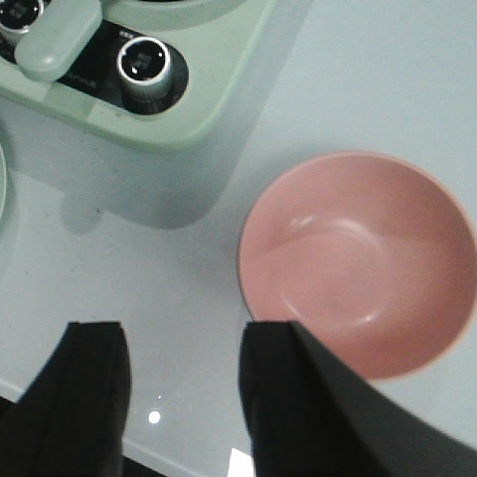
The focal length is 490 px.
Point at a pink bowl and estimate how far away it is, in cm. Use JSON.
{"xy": [358, 250], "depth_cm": 32.9}
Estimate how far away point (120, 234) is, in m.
0.354
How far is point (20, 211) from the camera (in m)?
0.361
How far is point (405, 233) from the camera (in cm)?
32.1
